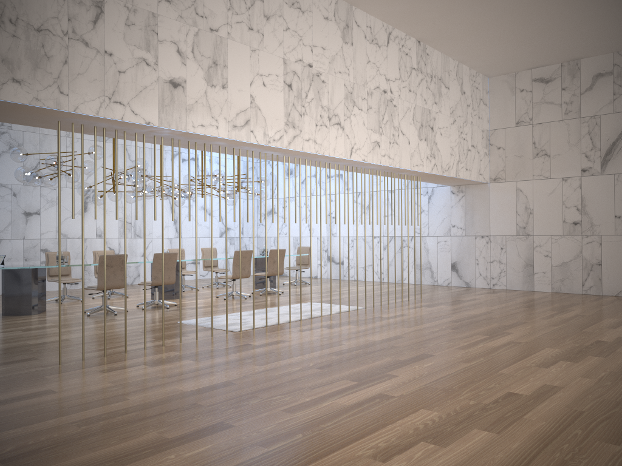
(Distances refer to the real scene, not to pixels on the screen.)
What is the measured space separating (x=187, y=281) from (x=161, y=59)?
1004 cm

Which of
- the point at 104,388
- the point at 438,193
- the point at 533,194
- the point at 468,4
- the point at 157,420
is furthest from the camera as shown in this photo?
the point at 438,193

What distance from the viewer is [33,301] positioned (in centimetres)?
891

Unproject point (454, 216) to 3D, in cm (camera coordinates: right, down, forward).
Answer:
(354, -40, 1334)

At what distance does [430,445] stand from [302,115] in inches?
215

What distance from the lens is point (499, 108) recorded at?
12.6 meters

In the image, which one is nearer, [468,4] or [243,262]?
[468,4]

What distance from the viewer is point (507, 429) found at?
351cm

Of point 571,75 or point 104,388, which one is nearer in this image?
point 104,388

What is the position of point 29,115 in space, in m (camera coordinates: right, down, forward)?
(-2.81, -1.17, 5.38)

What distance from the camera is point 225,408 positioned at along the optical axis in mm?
4000

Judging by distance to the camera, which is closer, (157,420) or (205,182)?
(157,420)

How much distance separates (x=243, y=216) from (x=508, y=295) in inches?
359

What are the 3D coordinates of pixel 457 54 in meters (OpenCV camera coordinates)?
(3.01, -3.68, 11.09)

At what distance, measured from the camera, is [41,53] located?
5.02 metres

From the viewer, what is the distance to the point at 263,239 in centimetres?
1779

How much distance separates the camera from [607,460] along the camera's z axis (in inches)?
119

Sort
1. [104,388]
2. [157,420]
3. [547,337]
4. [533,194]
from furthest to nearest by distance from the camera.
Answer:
[533,194] → [547,337] → [104,388] → [157,420]

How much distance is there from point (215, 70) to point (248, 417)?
4362mm

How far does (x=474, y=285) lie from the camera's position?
42.6 feet

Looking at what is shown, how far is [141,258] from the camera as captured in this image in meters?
11.3

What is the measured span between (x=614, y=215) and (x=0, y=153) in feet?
43.6

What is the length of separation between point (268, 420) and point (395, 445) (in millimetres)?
925
